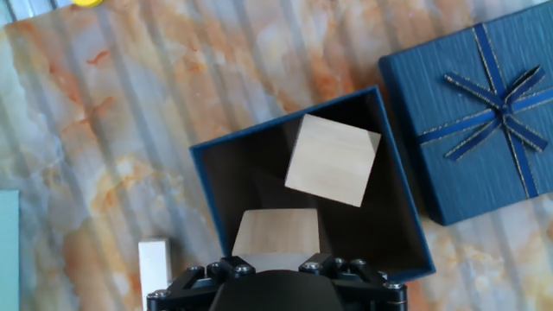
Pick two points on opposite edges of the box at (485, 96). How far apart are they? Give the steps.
Actual size ≈ 14.7 cm
Edge pixels: (464, 30), (520, 200)
Size in pixels = √((520 - 464)² + (200 - 30)²) = 179 px
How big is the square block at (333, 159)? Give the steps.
Actual size ≈ 5.8 cm
Edge pixels: (293, 149), (370, 170)
Size in pixels = √((370 - 293)² + (170 - 149)²) = 80 px
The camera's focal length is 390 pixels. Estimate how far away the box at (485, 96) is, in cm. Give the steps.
Distance = focal length · actual size / size in pixels = 390 · 14.7 / 179 = 32.0 cm
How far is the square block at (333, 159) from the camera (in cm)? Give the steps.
Distance = focal length · actual size / size in pixels = 390 · 5.8 / 80 = 28.3 cm
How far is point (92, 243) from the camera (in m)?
0.370
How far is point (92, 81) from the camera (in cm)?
35.7
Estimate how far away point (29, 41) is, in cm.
35.5
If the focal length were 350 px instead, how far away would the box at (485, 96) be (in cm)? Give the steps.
Distance = focal length · actual size / size in pixels = 350 · 14.7 / 179 = 28.7 cm
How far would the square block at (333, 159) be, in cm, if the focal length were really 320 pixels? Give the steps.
Distance = focal length · actual size / size in pixels = 320 · 5.8 / 80 = 23.2 cm
